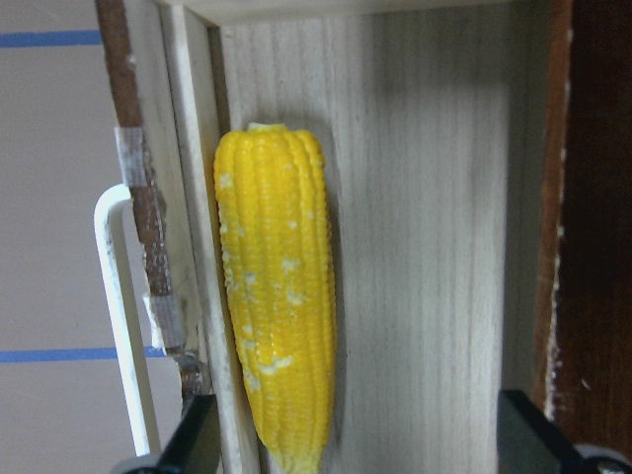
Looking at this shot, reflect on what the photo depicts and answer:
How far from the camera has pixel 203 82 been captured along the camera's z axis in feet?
0.701

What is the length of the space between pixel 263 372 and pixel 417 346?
0.097 m

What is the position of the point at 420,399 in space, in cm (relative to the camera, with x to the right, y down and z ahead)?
(6.1, 9.7, 27.6)

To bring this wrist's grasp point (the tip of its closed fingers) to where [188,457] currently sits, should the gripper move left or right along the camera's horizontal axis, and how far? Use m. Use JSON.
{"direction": "left", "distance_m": 0.044}

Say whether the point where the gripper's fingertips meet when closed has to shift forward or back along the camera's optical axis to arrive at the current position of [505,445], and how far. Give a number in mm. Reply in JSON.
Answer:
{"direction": "back", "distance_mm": 21}

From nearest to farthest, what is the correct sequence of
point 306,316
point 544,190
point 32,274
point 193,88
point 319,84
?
point 544,190 < point 193,88 < point 306,316 < point 319,84 < point 32,274

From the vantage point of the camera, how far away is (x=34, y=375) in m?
0.387

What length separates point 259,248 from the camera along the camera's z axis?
0.207 metres

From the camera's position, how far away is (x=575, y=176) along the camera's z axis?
6.31 inches

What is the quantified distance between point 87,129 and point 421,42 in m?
0.258

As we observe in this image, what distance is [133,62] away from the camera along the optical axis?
173 millimetres

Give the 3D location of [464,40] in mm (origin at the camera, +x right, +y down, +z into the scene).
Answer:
(75, -102, 235)

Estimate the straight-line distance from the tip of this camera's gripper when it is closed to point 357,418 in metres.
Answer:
0.130

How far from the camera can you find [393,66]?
23.7 centimetres

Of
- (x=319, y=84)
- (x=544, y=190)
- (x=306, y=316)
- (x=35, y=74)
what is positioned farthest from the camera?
(x=35, y=74)

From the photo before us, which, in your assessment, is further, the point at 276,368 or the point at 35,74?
the point at 35,74

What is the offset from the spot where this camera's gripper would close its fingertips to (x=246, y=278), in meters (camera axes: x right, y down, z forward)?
(-0.046, -0.039, 0.051)

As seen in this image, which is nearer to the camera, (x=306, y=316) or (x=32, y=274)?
(x=306, y=316)

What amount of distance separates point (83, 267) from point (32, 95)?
136 mm

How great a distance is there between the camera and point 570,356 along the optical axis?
0.567 ft

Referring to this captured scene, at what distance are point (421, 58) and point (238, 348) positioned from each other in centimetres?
17.4

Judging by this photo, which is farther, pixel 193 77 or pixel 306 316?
pixel 306 316

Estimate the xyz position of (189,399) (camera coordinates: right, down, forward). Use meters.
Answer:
(-0.061, 0.076, 0.215)

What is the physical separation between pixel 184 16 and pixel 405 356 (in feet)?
0.691

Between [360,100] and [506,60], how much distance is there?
0.077 m

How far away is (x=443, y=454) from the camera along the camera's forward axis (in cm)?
28.3

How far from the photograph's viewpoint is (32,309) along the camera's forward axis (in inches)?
14.80
